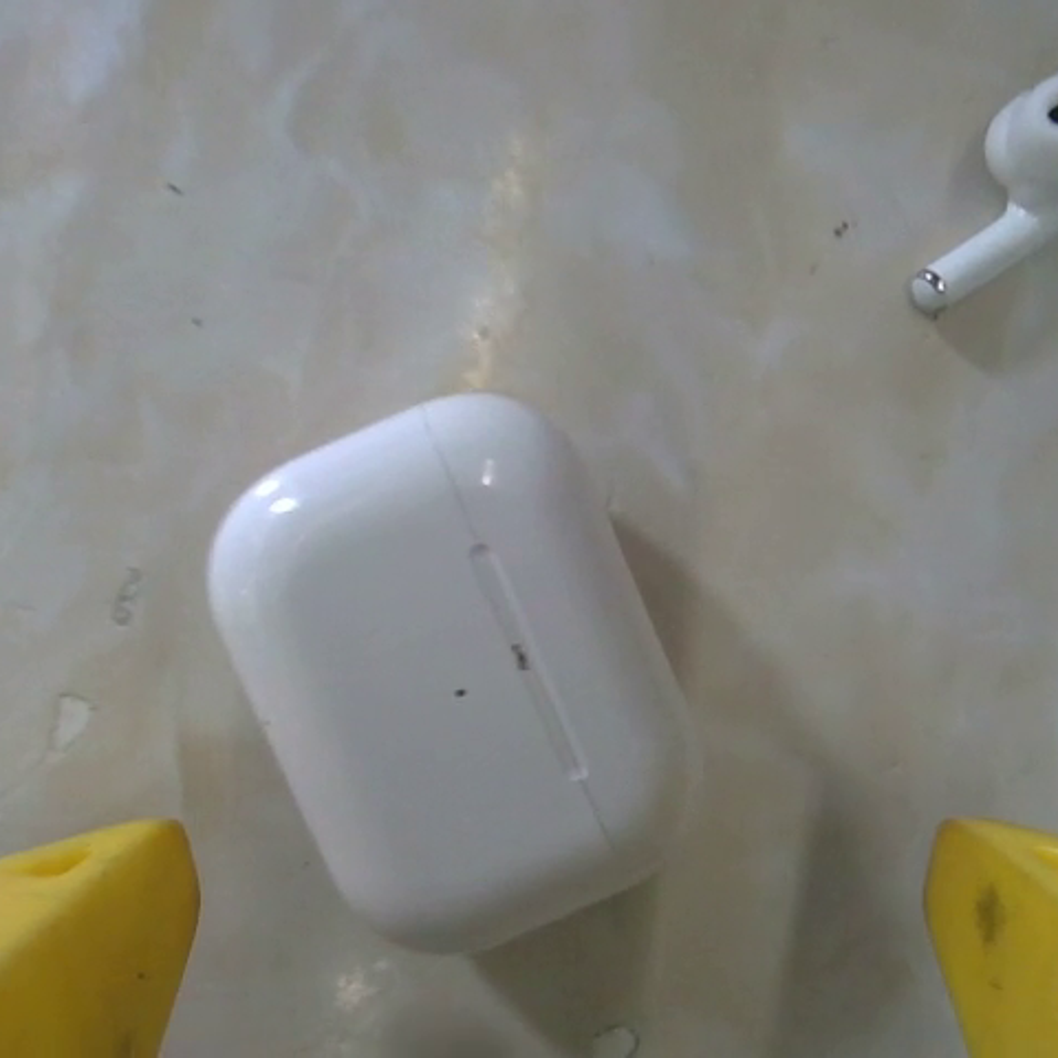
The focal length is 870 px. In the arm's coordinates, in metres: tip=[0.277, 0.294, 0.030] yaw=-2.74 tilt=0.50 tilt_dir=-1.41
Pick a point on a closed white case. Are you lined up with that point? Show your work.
Closed white case: at (450, 664)
Spot straight below the gripper: (564, 865)
Error right in the image ≈ -0.012 m
Error up in the image ≈ 0.023 m
Image right, in the arm's axes = (cos(yaw), sin(yaw)) = (cos(-2.74), sin(-2.74)) = (-0.920, -0.391)
Image up, in the arm's axes = (-sin(yaw), cos(yaw)) = (0.391, -0.920)
Move = error right × image right + error up × image up = -0.012 × (-0.920, -0.391) + 0.023 × (0.391, -0.920) = (0.020, -0.016) m
Target = tip + move = (0.277, 0.294) + (0.020, -0.016) = (0.297, 0.278) m
Distance to move = √(0.020² + (-0.016)²) = 0.026 m
Lined up (within 0.02 m)? 0.026 ≥ 0.02, so no
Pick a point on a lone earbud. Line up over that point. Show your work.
Lone earbud: at (1019, 186)
Spot straight below the gripper: (564, 865)
Error right in the image ≈ 0.063 m
Error up in the image ≈ 0.083 m
Image right, in the arm's axes = (cos(yaw), sin(yaw)) = (cos(-2.74), sin(-2.74)) = (-0.920, -0.391)
Image up, in the arm's axes = (-sin(yaw), cos(yaw)) = (0.391, -0.920)
Move = error right × image right + error up × image up = 0.063 × (-0.920, -0.391) + 0.083 × (0.391, -0.920) = (-0.026, -0.101) m
Target = tip + move = (0.277, 0.294) + (-0.026, -0.101) = (0.251, 0.193) m
Distance to move = √((-0.026)² + (-0.101)²) = 0.104 m
Lined up already (within 0.02 m)? 0.104 ≥ 0.02, so no
